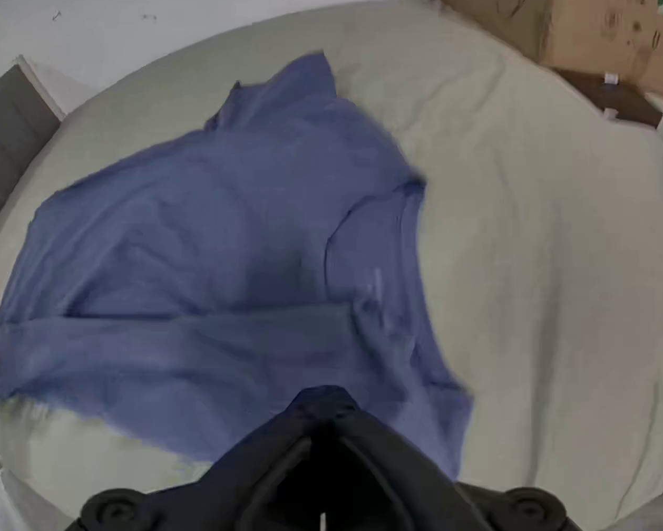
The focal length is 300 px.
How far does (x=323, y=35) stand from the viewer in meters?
0.52

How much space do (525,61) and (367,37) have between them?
1.004 ft

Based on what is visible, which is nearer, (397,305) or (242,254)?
(397,305)

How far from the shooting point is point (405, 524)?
4.5 centimetres

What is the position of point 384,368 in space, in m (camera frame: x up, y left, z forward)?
(-0.066, -0.034, 0.184)

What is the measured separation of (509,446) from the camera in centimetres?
14.9

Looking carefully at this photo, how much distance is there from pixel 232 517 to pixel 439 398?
161 millimetres

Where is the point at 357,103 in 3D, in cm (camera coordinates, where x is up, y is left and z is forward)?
(20.9, -3.5, 35.0)

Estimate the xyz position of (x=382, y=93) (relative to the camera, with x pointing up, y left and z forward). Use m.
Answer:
(0.230, -0.070, 0.355)

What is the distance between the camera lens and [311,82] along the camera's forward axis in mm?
357

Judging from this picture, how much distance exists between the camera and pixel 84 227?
0.33m

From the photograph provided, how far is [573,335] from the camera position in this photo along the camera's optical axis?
0.17 meters

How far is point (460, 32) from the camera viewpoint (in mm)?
467

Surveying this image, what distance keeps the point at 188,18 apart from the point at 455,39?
826 mm

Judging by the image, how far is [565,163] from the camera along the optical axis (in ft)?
0.84

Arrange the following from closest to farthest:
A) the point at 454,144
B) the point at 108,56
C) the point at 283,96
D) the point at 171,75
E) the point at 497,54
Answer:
1. the point at 454,144
2. the point at 283,96
3. the point at 497,54
4. the point at 171,75
5. the point at 108,56

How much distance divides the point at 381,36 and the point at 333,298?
0.55 m

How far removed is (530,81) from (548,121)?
12.3 cm

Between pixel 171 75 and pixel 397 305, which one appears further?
pixel 171 75

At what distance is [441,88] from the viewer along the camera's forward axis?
1.137 ft

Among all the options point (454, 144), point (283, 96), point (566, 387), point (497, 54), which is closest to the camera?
point (566, 387)

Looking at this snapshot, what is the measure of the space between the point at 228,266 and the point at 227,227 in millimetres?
43

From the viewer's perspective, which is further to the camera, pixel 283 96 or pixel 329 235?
pixel 283 96
